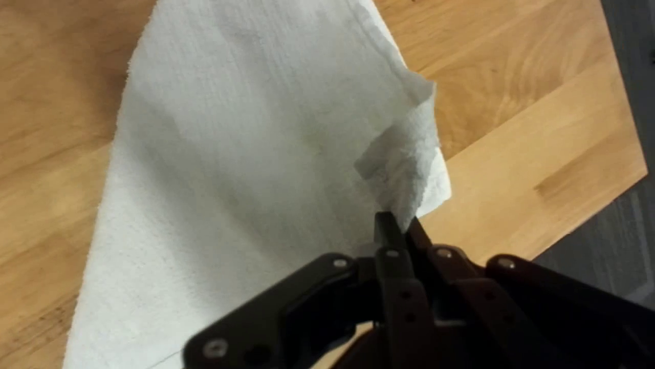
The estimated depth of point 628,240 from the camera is 1.701m.
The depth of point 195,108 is 0.227m.
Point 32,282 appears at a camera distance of 0.263m.
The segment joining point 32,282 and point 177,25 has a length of 0.204m.
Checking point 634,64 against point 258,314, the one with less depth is point 258,314.
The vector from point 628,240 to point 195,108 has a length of 2.078m.
